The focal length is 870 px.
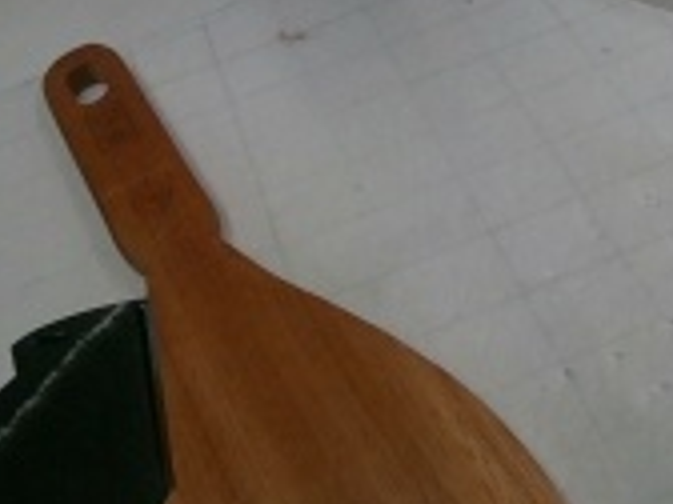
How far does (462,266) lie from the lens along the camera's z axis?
19.9cm

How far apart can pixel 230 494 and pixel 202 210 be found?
0.077 metres

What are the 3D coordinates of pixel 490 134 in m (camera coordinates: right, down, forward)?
(0.040, -0.030, 0.223)

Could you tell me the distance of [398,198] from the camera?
217mm

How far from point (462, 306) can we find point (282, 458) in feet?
0.170

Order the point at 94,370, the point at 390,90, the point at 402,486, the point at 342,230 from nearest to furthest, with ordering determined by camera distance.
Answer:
the point at 94,370 < the point at 402,486 < the point at 342,230 < the point at 390,90

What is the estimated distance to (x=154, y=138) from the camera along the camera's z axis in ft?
0.797

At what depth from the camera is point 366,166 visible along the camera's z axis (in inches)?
8.92

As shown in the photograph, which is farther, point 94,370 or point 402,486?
point 402,486

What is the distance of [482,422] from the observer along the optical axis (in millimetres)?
166

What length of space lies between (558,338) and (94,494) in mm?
120

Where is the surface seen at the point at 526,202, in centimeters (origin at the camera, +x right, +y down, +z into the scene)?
(4.6, -1.2, 20.5)

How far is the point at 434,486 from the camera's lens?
0.528 ft

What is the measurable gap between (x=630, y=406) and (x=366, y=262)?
0.071 meters

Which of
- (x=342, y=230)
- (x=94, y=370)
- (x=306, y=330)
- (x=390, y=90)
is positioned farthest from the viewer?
(x=390, y=90)

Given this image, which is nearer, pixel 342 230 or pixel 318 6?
pixel 342 230

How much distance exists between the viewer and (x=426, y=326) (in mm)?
192

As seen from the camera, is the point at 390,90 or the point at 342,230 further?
the point at 390,90

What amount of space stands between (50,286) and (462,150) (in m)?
0.109

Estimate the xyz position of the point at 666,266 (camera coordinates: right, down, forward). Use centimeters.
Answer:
(7.3, 0.3, 18.4)

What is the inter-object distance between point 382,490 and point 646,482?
50 mm

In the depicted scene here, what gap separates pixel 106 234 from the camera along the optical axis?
0.776ft

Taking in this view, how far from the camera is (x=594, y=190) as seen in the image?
0.663ft
